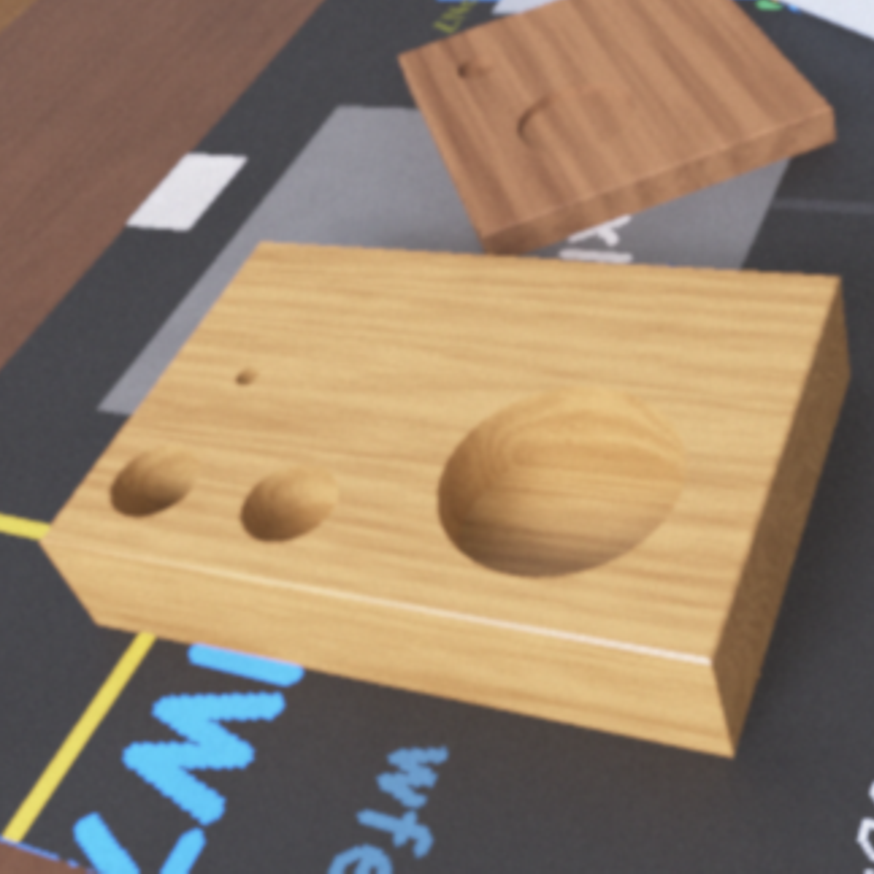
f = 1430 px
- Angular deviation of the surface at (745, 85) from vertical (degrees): 90°
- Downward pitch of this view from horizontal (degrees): 42°
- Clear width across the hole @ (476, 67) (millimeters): 11 mm
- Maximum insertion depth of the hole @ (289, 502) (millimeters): 11 mm
